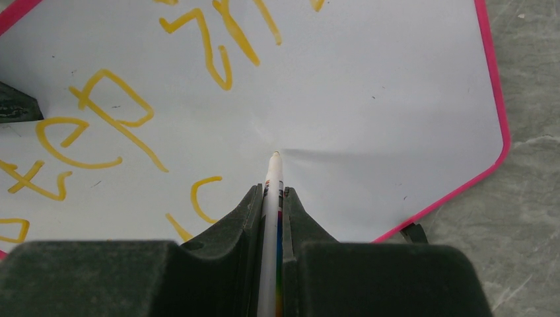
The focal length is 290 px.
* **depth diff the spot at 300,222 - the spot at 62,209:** -9.1 cm.
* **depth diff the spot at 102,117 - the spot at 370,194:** -6.9 cm.
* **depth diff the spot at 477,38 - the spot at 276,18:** 2.9 cm.
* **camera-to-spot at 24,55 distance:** 14.0 cm.
